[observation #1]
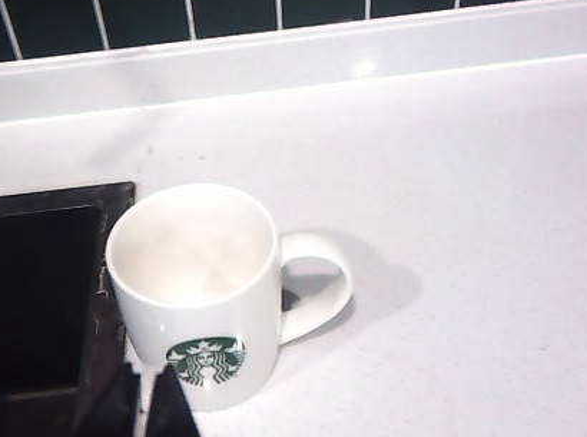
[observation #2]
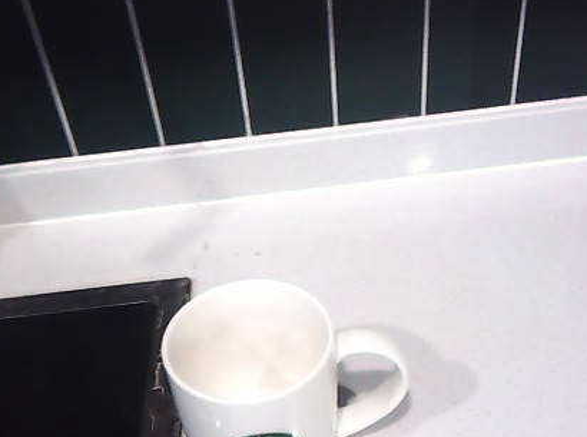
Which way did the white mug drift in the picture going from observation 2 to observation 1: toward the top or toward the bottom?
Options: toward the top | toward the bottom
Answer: toward the top
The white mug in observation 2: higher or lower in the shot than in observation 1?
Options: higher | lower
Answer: lower
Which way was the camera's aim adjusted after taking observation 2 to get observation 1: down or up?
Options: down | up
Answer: down
